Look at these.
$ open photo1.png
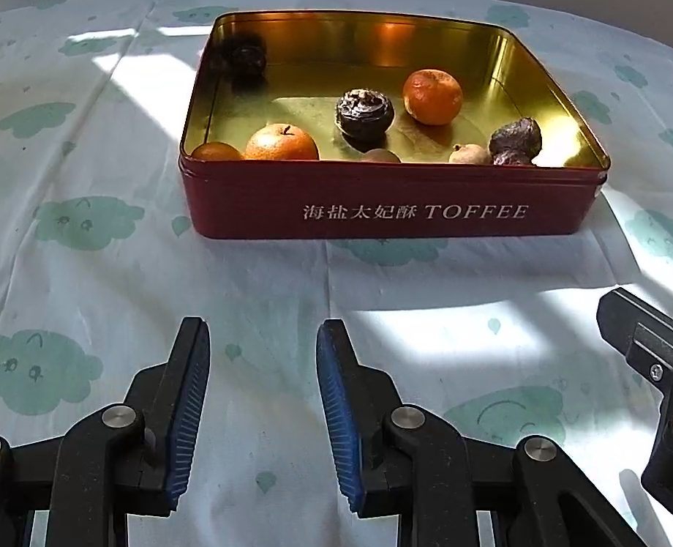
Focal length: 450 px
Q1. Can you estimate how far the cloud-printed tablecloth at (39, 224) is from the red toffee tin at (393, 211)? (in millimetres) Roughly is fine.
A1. 199

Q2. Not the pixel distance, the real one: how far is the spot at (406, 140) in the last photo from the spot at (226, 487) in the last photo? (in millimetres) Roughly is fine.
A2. 231

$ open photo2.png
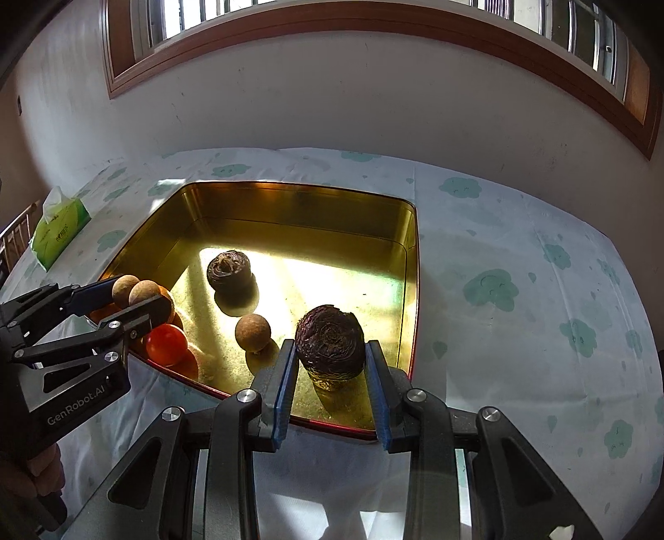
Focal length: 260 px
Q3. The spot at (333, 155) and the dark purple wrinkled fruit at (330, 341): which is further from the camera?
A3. spot at (333, 155)

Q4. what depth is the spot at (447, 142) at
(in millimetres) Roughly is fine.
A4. 402

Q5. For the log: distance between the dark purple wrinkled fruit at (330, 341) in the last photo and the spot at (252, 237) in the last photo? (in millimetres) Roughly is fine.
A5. 166

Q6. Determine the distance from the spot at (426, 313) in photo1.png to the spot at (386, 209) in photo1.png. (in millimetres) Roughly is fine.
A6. 54

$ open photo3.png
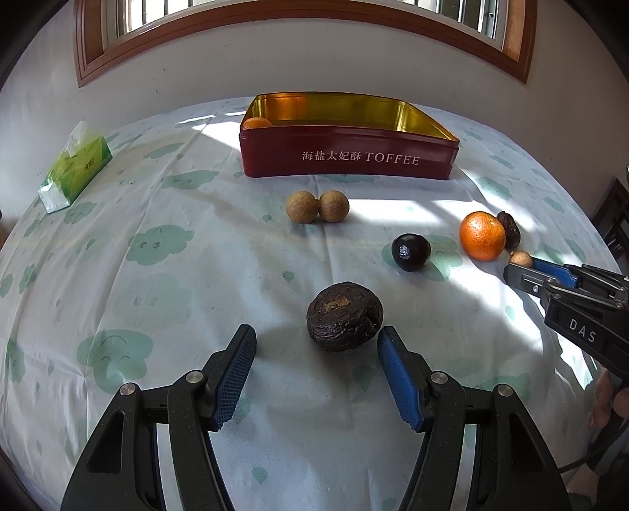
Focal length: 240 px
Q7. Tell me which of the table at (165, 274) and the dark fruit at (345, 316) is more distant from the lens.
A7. table

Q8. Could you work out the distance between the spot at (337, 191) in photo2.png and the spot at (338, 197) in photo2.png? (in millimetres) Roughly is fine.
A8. 5

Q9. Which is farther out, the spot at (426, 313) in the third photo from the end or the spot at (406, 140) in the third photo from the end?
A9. spot at (406, 140) in the third photo from the end

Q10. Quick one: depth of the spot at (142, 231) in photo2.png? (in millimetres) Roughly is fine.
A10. 188

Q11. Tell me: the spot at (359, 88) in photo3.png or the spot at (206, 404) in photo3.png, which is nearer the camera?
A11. spot at (206, 404) in photo3.png

